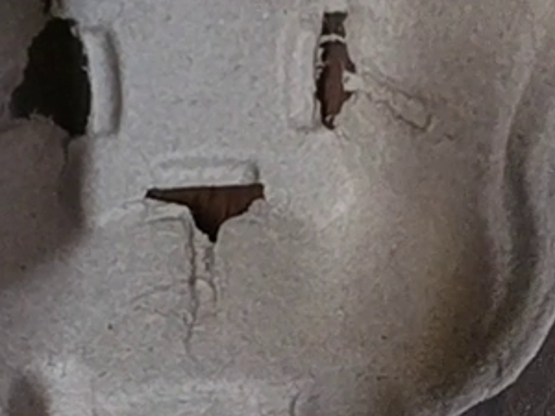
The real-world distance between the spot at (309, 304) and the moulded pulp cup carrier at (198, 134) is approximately 0.04 m.
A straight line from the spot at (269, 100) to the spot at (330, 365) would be 0.05 m long.
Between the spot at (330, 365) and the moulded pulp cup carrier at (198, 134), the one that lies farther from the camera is the moulded pulp cup carrier at (198, 134).
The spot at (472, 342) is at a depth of 0.09 m.
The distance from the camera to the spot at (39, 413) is 0.09 m.
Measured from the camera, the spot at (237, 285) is 0.10 m away.
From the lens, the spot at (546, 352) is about 0.15 m away.
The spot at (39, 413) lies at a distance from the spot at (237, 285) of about 0.04 m.
